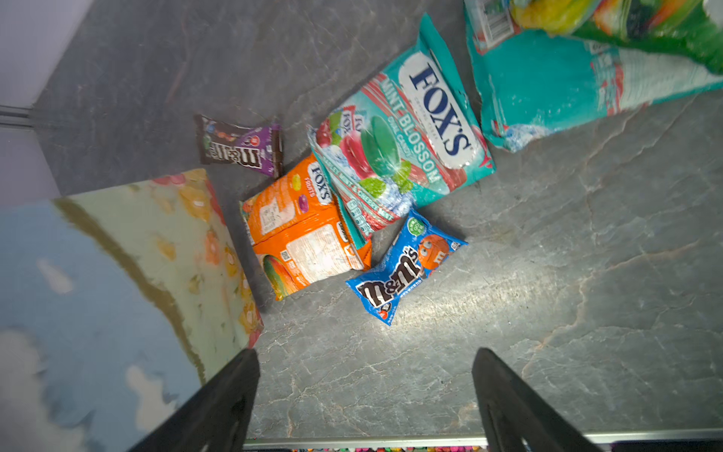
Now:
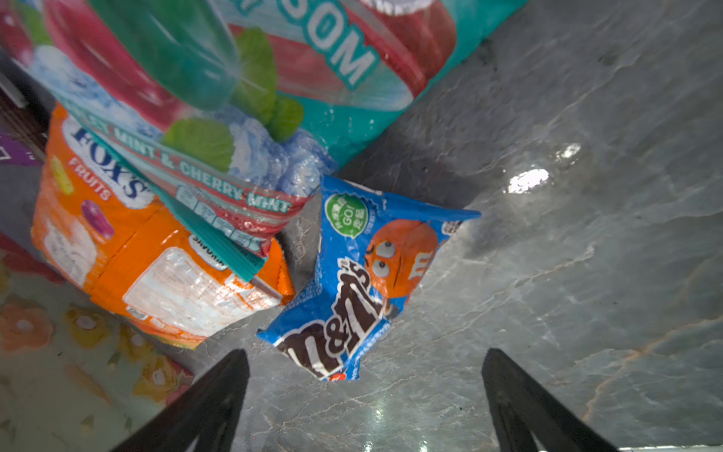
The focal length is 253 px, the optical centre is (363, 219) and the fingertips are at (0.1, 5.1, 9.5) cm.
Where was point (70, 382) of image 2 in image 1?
[222, 292]
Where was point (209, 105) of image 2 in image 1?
[383, 176]
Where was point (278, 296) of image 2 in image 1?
[362, 265]
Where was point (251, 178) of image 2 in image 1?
[384, 203]
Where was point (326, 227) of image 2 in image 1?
[404, 230]
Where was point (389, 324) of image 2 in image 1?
[421, 280]
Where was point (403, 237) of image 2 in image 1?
[435, 242]
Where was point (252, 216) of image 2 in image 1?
[375, 218]
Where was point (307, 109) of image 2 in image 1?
[414, 185]
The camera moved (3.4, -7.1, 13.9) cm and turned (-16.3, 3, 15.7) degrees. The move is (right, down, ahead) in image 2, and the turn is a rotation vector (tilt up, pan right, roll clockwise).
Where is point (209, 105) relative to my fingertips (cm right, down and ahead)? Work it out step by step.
In image 1: (383, 176)
Lens distortion: small
Corrected for the turn = (383, 176) rotated by (16.3, -3, -15.7) degrees = (347, 95)
Disparity in x = 347 − 209 = 138 px
Pixels from centre = 347 − 363 = -16 px
Depth = (focal length × move right − pixels from centre × move ahead) / disparity = (253 × 3.4 − (-16) × 13.9) / 138 = (860.2 − (-222.4)) / 138 = 1082.6 / 138 = 7.8 cm
Right of the camera ≈ -4.8 cm
Down from the camera ≈ -3.3 cm
From the fingertips = (right, down, depth) − fingertips = (-4.8, -3.3, 7.8) − (0.1, 5.1, 9.5) = (-4.9, -8.4, -1.7) cm
Between the fingers? no
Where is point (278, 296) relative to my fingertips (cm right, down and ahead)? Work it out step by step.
In image 1: (362, 265)
Lens distortion: small
Corrected for the turn = (362, 265) rotated by (16.3, -3, -15.7) degrees = (351, 194)
Disparity in y = 194 − 296 = -102 px
Pixels from centre = 194 − 219 = -25 px
Depth = (focal length × move down − pixels from centre × move ahead) / disparity = (253 × (-7.1) − (-25) × 13.9) / (-102) = (-1796.3 − (-347.5)) / (-102) = -1448.8 / (-102) = 14.2 cm
Right of the camera ≈ -4.8 cm
Down from the camera ≈ 4.0 cm
From the fingertips = (right, down, depth) − fingertips = (-4.8, 4.0, 14.2) − (0.1, 5.1, 9.5) = (-4.9, -1.1, 4.7) cm
Between the fingers? no
